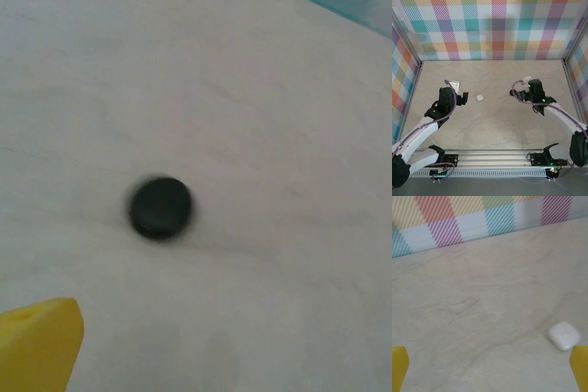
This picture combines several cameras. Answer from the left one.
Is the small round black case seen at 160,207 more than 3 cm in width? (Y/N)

Y

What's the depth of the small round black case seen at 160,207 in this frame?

0.24 m

